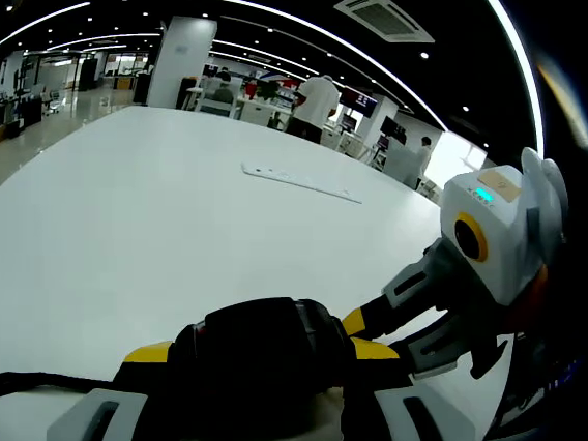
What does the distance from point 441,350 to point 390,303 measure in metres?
0.057

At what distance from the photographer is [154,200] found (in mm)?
219

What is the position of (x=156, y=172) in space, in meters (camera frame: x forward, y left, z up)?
(0.267, 0.195, 0.073)

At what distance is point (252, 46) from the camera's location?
14.936ft

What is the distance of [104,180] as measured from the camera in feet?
0.683

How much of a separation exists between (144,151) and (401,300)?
41.6 cm

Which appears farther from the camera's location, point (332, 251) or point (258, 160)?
point (258, 160)

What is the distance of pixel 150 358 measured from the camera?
62mm

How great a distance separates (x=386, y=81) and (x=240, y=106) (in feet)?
12.893

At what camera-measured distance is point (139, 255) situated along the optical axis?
15.6cm

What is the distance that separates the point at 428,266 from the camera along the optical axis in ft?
0.484

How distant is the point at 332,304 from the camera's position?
0.199m

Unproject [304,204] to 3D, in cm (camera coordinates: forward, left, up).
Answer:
(34.3, -1.7, 2.5)

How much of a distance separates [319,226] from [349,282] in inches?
3.89

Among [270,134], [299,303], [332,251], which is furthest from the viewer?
[270,134]

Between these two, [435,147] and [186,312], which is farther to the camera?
[435,147]

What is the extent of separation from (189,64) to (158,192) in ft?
16.729

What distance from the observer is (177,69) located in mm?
3367

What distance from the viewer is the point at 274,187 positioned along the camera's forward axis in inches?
13.84

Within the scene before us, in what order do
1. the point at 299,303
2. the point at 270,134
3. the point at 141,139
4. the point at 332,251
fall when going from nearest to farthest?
1. the point at 299,303
2. the point at 332,251
3. the point at 141,139
4. the point at 270,134

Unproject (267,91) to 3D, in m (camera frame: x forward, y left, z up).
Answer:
(3.353, 0.405, 2.266)

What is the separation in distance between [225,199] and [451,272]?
0.260 meters
